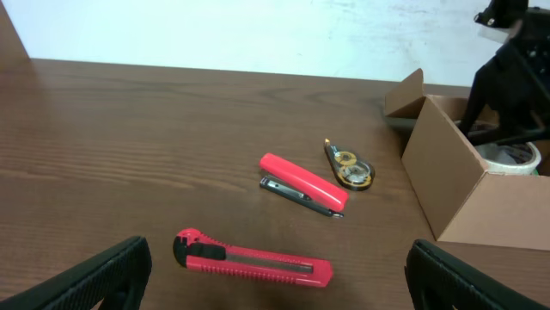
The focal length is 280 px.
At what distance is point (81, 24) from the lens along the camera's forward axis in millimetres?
548

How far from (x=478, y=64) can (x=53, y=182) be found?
0.750 meters

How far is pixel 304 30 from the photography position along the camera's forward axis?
541 mm

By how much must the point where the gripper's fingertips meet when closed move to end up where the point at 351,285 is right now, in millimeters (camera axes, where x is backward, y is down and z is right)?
(-149, 80, 66)

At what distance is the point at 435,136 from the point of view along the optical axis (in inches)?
11.94

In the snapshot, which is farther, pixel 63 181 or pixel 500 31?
pixel 63 181

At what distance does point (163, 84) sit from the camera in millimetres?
529

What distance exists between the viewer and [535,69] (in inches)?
7.78

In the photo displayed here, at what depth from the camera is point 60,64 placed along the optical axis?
57.9 centimetres

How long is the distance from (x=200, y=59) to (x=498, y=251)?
0.574 meters

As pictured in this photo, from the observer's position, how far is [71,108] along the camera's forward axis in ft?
1.471

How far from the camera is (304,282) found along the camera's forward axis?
0.237 meters

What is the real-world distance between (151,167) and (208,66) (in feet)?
1.043

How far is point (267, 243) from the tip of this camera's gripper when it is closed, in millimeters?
186

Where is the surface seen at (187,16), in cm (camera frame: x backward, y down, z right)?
(-53.2, -26.6, -17.2)

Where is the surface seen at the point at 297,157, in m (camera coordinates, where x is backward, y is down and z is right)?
(-0.380, 0.002, 0.028)

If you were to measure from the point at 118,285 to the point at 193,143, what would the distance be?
0.324 meters

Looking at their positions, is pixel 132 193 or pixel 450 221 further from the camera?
pixel 132 193

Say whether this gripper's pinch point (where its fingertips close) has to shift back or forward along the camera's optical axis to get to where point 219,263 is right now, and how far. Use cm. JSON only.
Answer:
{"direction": "forward", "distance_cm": 14.9}

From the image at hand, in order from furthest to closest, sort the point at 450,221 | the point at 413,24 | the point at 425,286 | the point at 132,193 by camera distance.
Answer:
the point at 413,24 → the point at 132,193 → the point at 450,221 → the point at 425,286

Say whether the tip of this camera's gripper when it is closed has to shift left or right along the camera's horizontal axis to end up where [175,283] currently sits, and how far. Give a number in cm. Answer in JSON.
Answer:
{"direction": "left", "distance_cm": 8.6}

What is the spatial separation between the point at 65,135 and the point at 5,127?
93mm

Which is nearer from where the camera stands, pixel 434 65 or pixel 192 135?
pixel 192 135

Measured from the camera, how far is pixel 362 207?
316 mm

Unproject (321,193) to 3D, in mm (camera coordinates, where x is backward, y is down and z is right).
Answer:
(-288, 39, 46)

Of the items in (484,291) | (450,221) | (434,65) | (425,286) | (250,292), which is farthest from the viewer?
(434,65)

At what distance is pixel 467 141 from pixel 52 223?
40.5 centimetres
